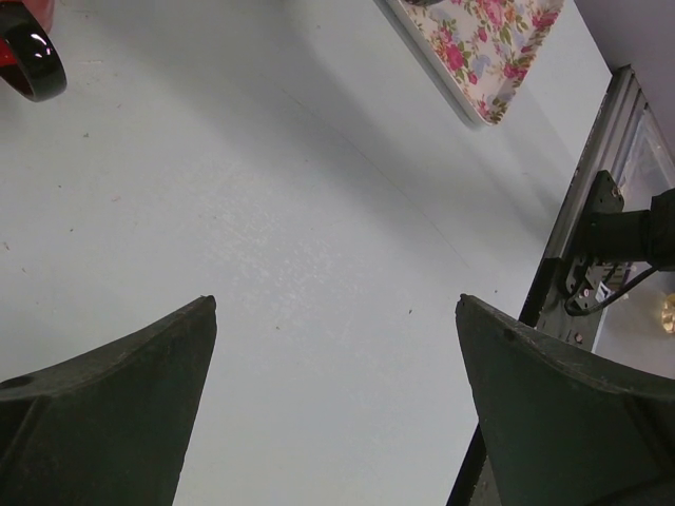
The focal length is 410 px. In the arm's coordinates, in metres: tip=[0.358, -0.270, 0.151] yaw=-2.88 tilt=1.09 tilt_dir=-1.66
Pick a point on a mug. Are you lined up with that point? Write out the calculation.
Mug: at (32, 67)
Where the gripper would land if lowered vertically: (221, 303)
Offset right in the picture ≈ -0.100 m
Offset up in the picture ≈ 0.095 m
Picture right, in the arm's axes = (cos(yaw), sin(yaw)) = (cos(-2.88), sin(-2.88)) = (-0.966, -0.259)
Picture up, in the arm's axes = (-sin(yaw), cos(yaw)) = (0.259, -0.966)
Move = offset right × picture right + offset up × picture up = -0.100 × (-0.966, -0.259) + 0.095 × (0.259, -0.966) = (0.121, -0.066) m
New position = tip + move = (0.358, -0.270) + (0.121, -0.066) = (0.479, -0.336) m
Distance to move = √(0.121² + (-0.066)²) = 0.138 m
Lined up (within 0.02 m)? 0.138 ≥ 0.02, so no
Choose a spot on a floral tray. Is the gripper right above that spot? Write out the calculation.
Floral tray: at (481, 44)
Where the gripper would land if lowered vertically: (221, 303)
Offset right in the picture ≈ 0.264 m
Offset up in the picture ≈ 0.266 m
Picture right, in the arm's axes = (cos(yaw), sin(yaw)) = (cos(-2.88), sin(-2.88)) = (-0.966, -0.259)
Picture up, in the arm's axes = (-sin(yaw), cos(yaw)) = (0.259, -0.966)
Move = offset right × picture right + offset up × picture up = 0.264 × (-0.966, -0.259) + 0.266 × (0.259, -0.966) = (-0.186, -0.325) m
New position = tip + move = (0.358, -0.270) + (-0.186, -0.325) = (0.172, -0.595) m
Distance to move = √((-0.186)² + (-0.325)²) = 0.374 m
Lined up (within 0.02 m)? 0.374 ≥ 0.02, so no
